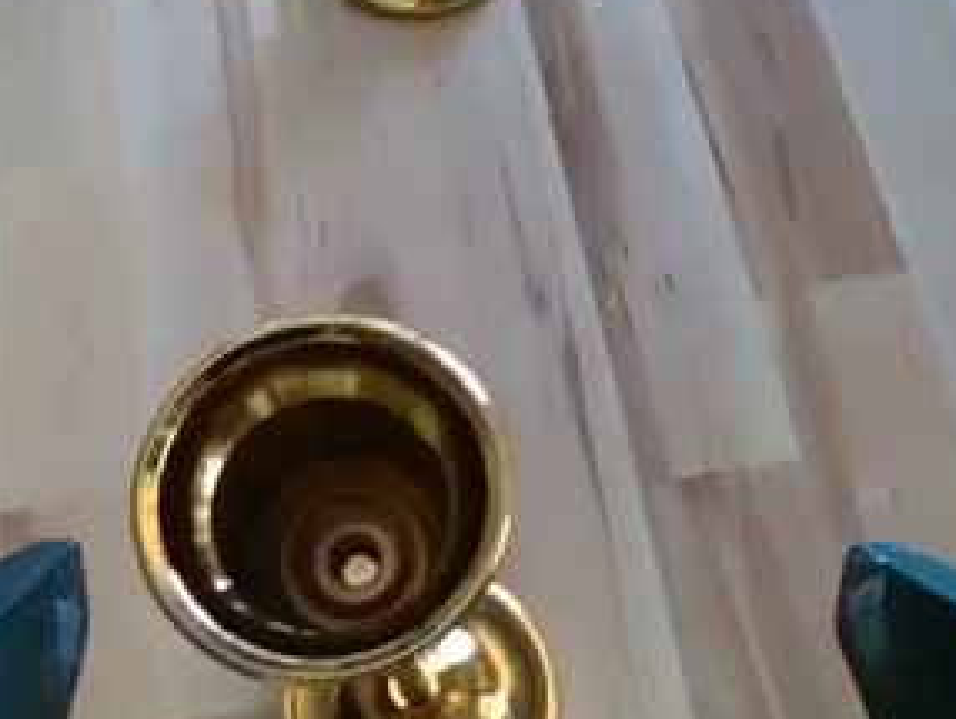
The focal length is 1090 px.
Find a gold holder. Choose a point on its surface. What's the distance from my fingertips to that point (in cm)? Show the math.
Where the fingertips would meet: at (487, 581), depth ~ 10.9 cm
Gold holder: at (319, 479), depth ~ 11.0 cm
Ahead = object depth - fingertip depth = 11.0 - 10.9 = 0.1 cm
Right of the fingertips ~ -1.7 cm
Down from the fingertips ~ -1.0 cm
Straight-line distance = sqrt(ahead**2 + right**2 + down**2) = sqrt(0.1**2 + (-1.7)**2 + (-1.0)**2) = 2.0 cm
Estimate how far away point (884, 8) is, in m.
0.34
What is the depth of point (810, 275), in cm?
30.6
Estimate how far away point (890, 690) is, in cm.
9.8
